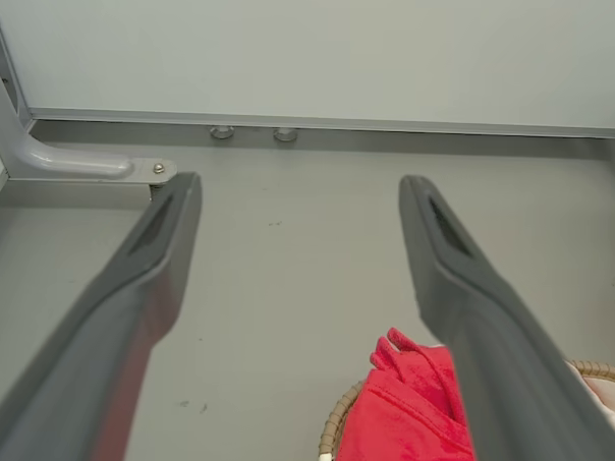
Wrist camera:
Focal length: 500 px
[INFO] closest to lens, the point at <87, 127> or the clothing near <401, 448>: The clothing near <401, 448>
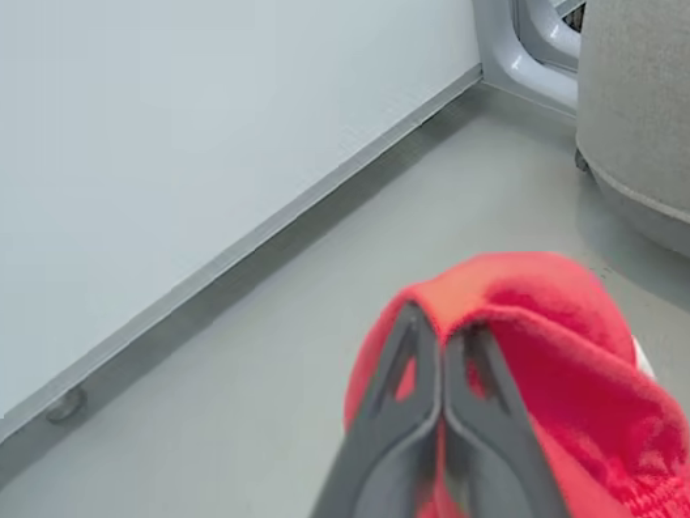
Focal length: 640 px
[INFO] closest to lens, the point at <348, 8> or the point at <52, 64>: The point at <52, 64>
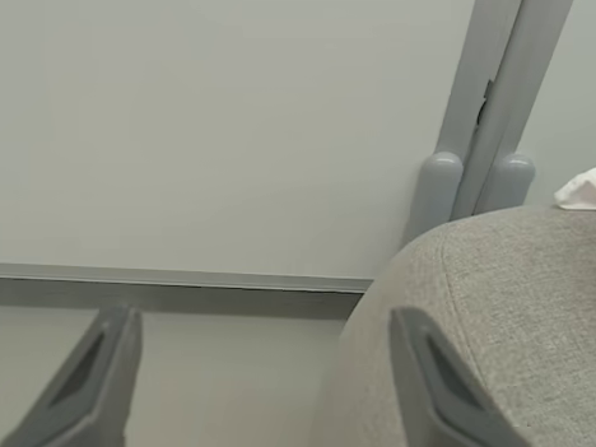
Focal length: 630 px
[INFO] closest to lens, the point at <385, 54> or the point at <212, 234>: The point at <385, 54>
